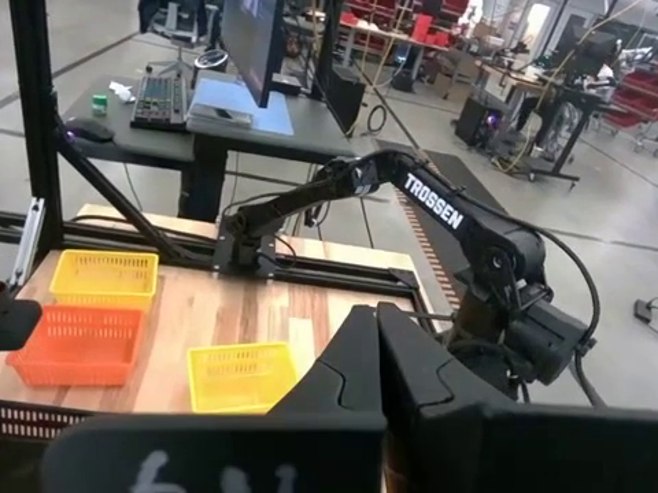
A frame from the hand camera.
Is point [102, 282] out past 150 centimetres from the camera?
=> No.
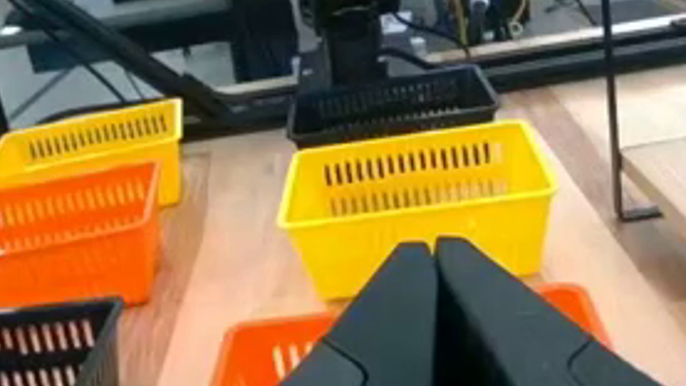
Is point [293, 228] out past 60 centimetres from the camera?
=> No.
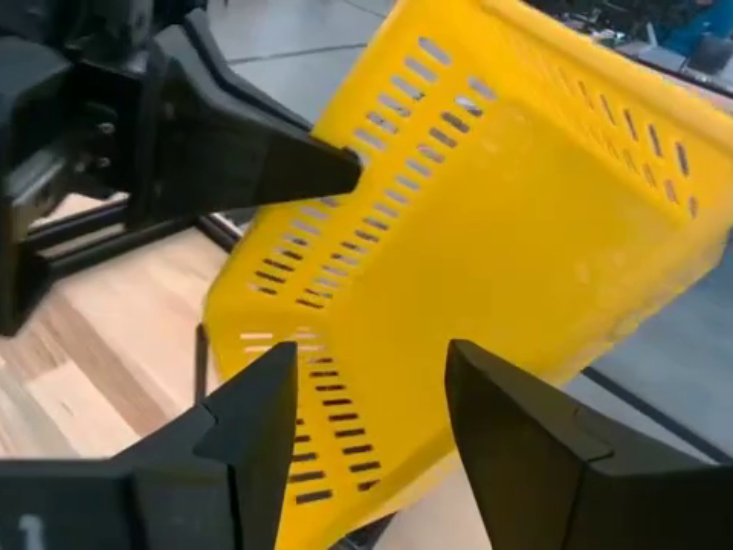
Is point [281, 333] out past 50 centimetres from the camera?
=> No.
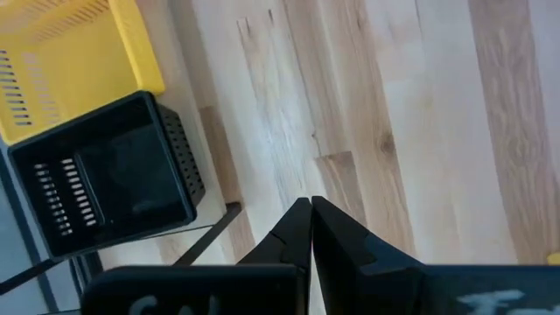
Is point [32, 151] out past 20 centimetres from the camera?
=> Yes.
